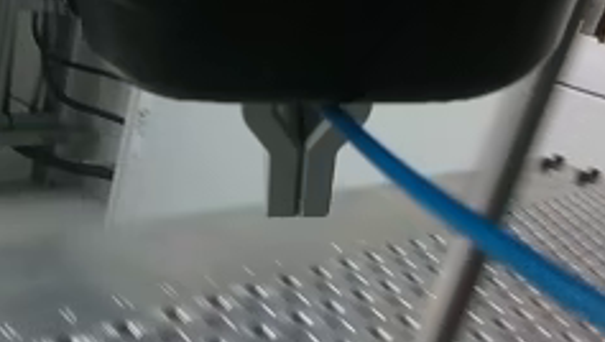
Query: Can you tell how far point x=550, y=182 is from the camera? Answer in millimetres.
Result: 582 millimetres
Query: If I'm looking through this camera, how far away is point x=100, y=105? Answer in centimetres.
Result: 199.5 centimetres
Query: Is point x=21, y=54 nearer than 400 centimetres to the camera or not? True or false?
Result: true
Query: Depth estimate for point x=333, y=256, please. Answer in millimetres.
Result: 324 millimetres
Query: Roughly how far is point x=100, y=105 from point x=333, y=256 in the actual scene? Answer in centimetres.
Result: 176.9 centimetres
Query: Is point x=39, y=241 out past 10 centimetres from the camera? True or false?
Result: true
